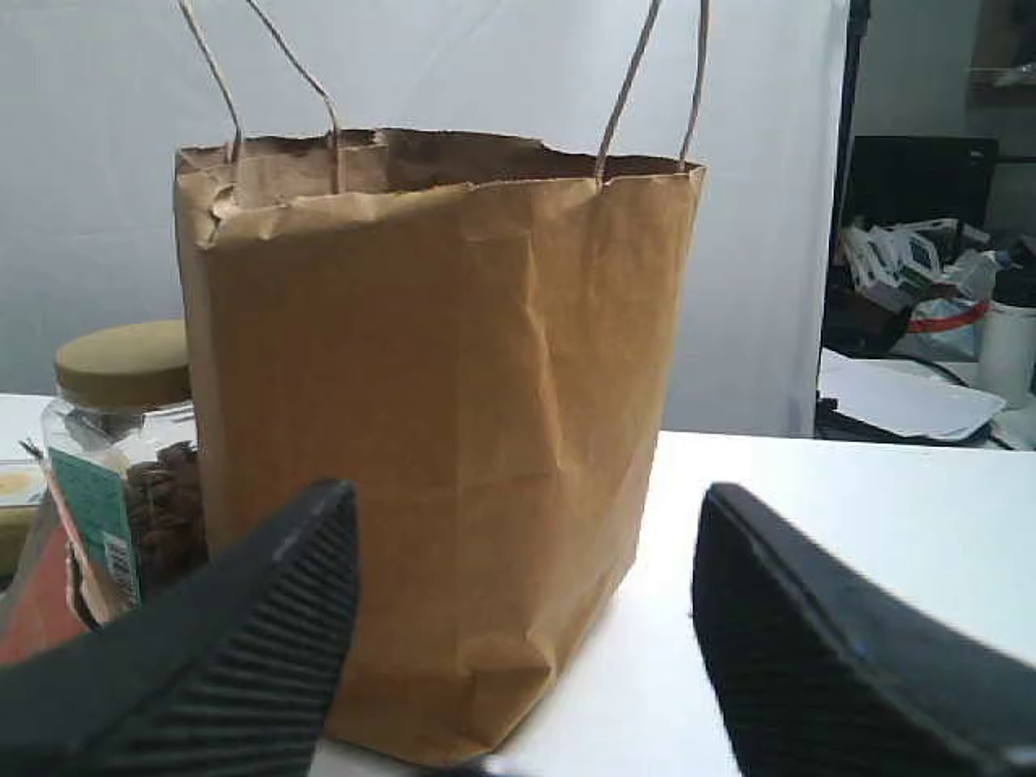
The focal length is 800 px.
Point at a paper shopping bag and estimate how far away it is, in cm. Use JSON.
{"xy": [439, 421], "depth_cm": 29.6}
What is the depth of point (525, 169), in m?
0.459
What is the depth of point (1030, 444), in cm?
102.7
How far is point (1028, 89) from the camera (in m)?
3.252
